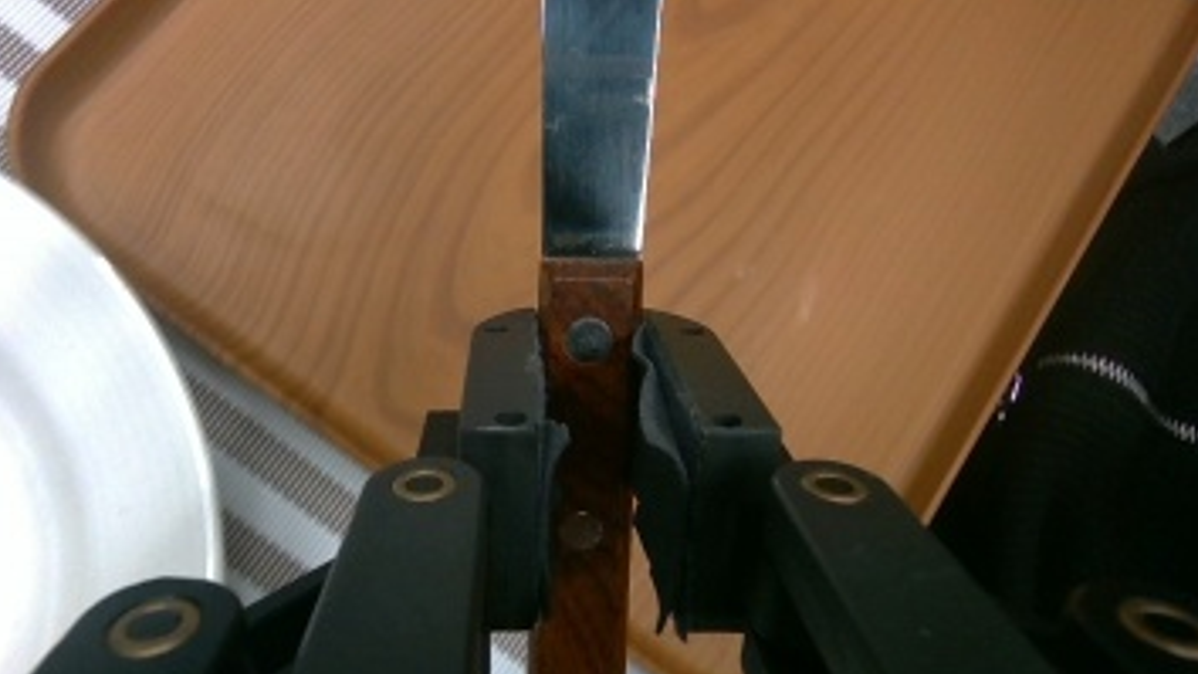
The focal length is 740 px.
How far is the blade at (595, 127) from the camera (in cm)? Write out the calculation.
Actual size ≈ 1.3 cm
Edges: (546, 127), (651, 127)
Apparent size = 651 - 546 = 105 px
Depth = focal length * actual size / apparent size = 740 * 1.3 / 105 = 9.2 cm
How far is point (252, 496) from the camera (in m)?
0.19
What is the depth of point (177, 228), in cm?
19.6
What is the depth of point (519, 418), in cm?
8.1
